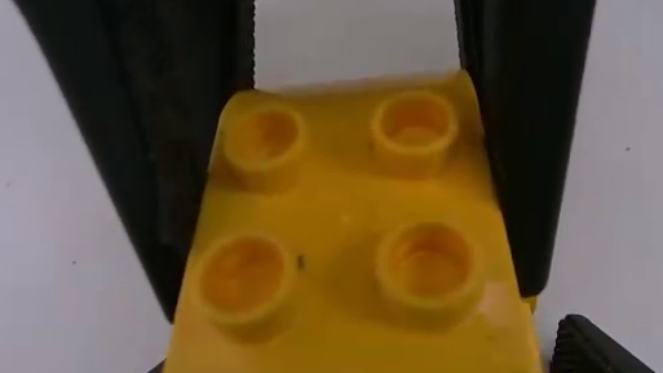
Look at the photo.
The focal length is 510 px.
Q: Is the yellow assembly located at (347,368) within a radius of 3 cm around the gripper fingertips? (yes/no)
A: no
